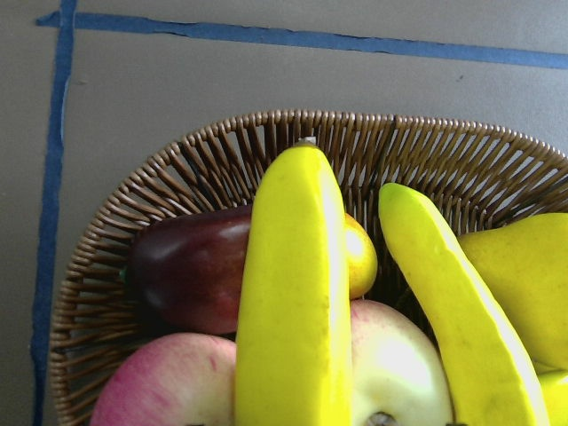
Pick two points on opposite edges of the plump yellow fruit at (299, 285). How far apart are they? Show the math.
Real size: about 4.0 cm
Edge pixels: (242, 285), (348, 285)
Size in pixels = 348 - 242 = 106 px
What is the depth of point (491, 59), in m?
0.27
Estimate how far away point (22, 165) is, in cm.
23.3
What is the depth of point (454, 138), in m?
0.22
